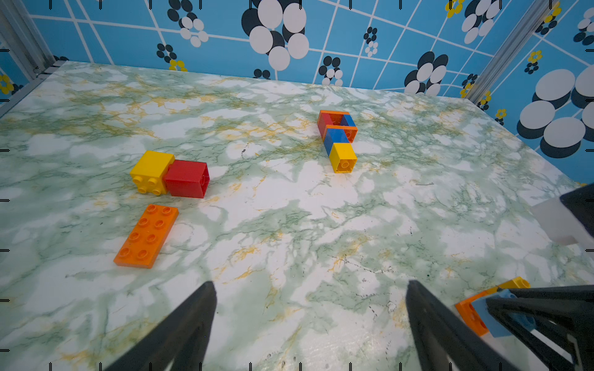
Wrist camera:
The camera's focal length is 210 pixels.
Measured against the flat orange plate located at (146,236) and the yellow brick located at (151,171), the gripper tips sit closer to the flat orange plate.
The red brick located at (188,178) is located 22.2 cm from the end effector's fingertips.
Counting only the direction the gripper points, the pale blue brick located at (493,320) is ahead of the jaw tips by 6.5 cm.
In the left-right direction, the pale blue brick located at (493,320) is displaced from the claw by 19.3 cm to the right.
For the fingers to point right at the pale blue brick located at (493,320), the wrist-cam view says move down.
